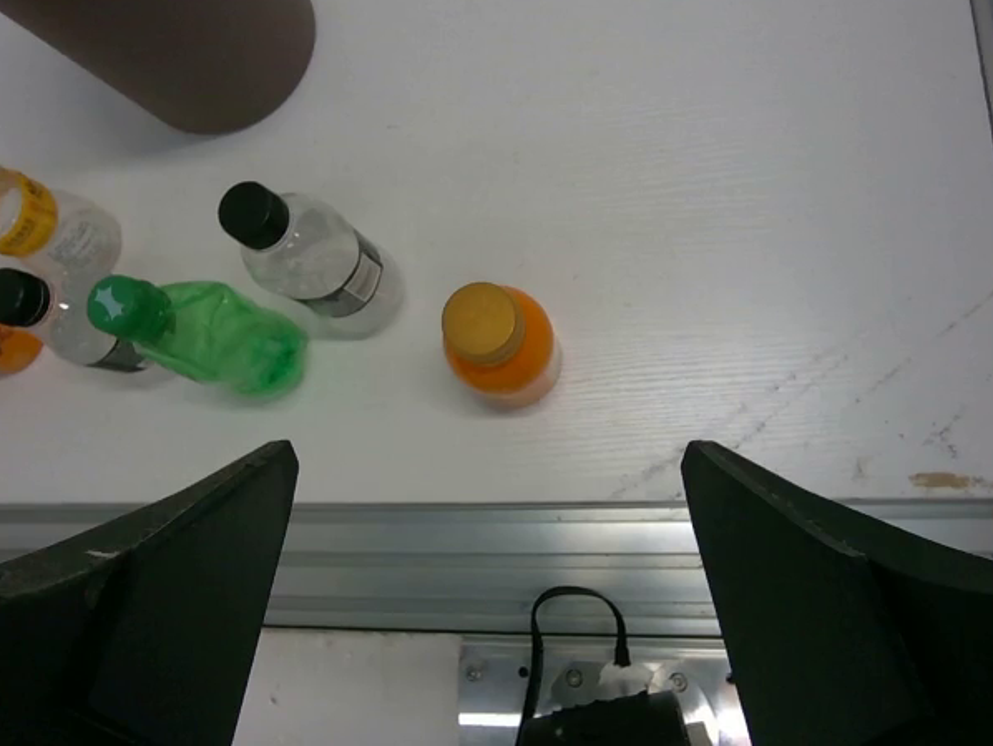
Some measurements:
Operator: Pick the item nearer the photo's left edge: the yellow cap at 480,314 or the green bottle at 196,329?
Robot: The green bottle
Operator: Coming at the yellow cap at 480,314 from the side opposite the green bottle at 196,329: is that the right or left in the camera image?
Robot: Right
